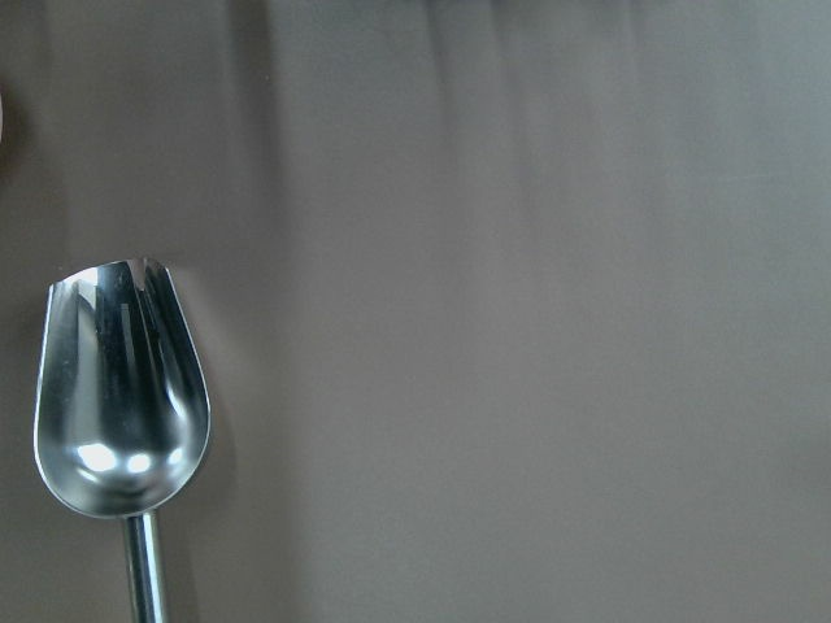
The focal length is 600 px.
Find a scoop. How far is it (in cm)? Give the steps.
Pixel: (122, 412)
Edges: (33, 431), (205, 446)
Size in pixels = sqrt((205 - 33)**2 + (446 - 431)**2) = 173 px
Actual size ~ 9.7 cm
Distance from the camera = focal length * actual size / size in pixels = 600 * 9.7 / 173 = 33.6 cm
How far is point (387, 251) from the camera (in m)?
0.377
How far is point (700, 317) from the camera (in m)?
0.383
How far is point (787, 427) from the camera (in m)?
0.384
